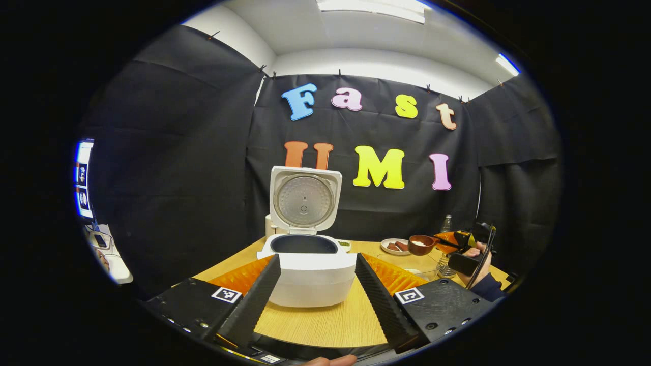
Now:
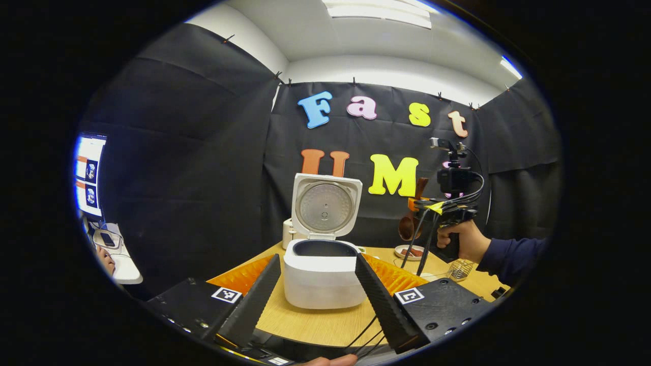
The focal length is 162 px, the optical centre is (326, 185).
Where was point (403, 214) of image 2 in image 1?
[388, 206]
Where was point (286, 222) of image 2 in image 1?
[267, 217]
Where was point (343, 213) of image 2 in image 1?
[323, 207]
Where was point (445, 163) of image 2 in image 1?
[433, 155]
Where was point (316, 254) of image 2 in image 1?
[298, 250]
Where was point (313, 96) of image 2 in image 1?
[297, 88]
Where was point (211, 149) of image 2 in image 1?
[193, 144]
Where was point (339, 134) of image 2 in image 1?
[324, 126]
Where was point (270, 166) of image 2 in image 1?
[253, 160]
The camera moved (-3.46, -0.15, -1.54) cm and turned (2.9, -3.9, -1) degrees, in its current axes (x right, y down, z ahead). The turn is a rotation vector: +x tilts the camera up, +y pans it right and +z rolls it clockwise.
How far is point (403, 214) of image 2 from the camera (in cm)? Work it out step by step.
In image 1: (388, 206)
Lens distortion: too large to triangulate
Depth by eye ≈ 96.7 cm
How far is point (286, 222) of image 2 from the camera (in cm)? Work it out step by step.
In image 1: (267, 217)
Lens distortion: too large to triangulate
Depth by eye ≈ 71.1 cm
